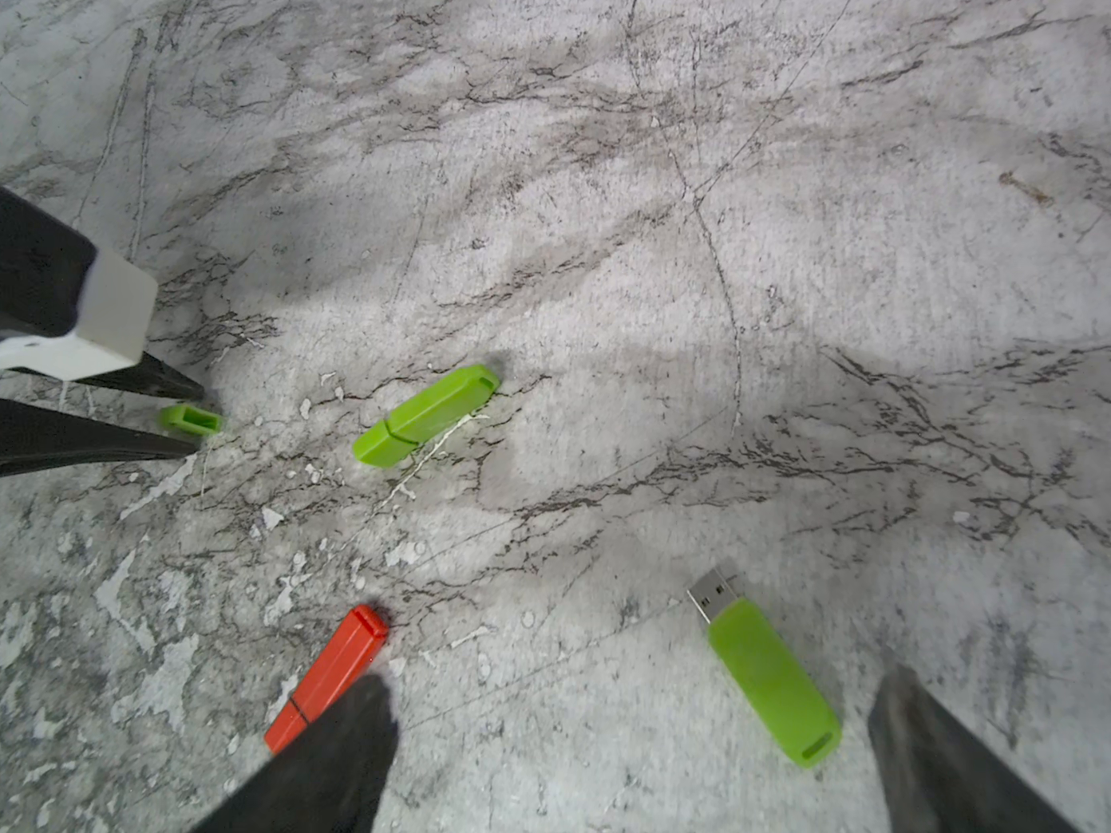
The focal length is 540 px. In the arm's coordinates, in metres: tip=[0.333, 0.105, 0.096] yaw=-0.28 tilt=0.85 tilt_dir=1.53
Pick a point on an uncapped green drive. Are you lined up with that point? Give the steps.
Uncapped green drive: pixel (770, 678)
Where the gripper would land if lowered straight down: (711, 669)
Error right in the image ≈ 0.020 m
Error up in the image ≈ -0.001 m
Image right, in the arm's axes = (cos(yaw), sin(yaw)) = (cos(-0.28), sin(-0.28)) = (0.961, -0.276)
Image up, in the arm's axes = (-sin(yaw), cos(yaw)) = (0.276, 0.961)
Move = error right × image right + error up × image up = 0.020 × (0.961, -0.276) + (-0.001) × (0.276, 0.961) = (0.019, -0.006) m
Target = tip + move = (0.333, 0.105) + (0.019, -0.006) = (0.352, 0.099) m
Length of the move = √(0.019² + (-0.006)²) = 0.01992 m
Lined up (within 0.02 m)? 0.01992 < 0.02, so yes
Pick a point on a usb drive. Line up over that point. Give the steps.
Usb drive: pixel (336, 662)
Where the gripper would land if lowered straight down: (711, 669)
Error right in the image ≈ -0.141 m
Error up in the image ≈ -0.001 m
Image right, in the arm's axes = (cos(yaw), sin(yaw)) = (cos(-0.28), sin(-0.28)) = (0.961, -0.276)
Image up, in the arm's axes = (-sin(yaw), cos(yaw)) = (0.276, 0.961)
Move = error right × image right + error up × image up = -0.141 × (0.961, -0.276) + (-0.001) × (0.276, 0.961) = (-0.136, 0.038) m
Target = tip + move = (0.333, 0.105) + (-0.136, 0.038) = (0.197, 0.143) m
Length of the move = √((-0.136)² + 0.038²) = 0.141 m
Lined up already (within 0.02 m)? 0.141 ≥ 0.02, so no
